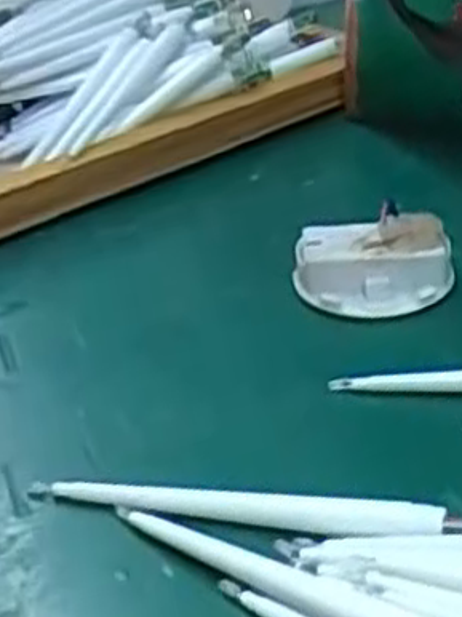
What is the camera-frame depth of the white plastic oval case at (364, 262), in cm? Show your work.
Opposite edges: (292, 272), (455, 272)
Physical span across the view: about 6.4 cm
Span in the image = 455 - 292 = 163 px
Focal length: about 1110 px
Distance from the camera = focal length * physical span / span in the image = 1110 * 6.4 / 163 = 43.6 cm
